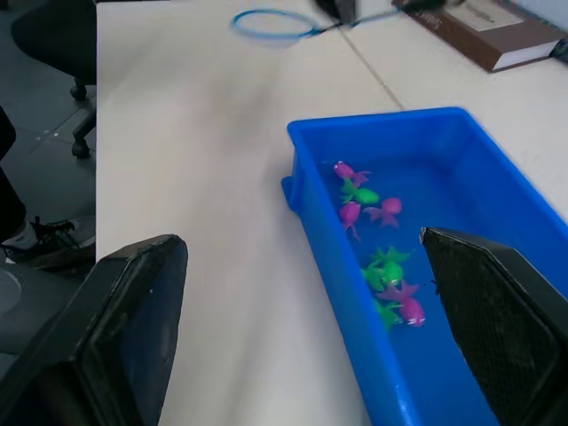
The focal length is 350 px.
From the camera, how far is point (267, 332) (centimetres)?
27.0 cm
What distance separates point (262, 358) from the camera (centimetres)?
25.8 cm
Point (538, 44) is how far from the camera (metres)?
0.579 m
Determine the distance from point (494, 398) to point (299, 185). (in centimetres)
23.8 cm
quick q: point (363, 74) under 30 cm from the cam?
no
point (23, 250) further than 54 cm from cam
yes
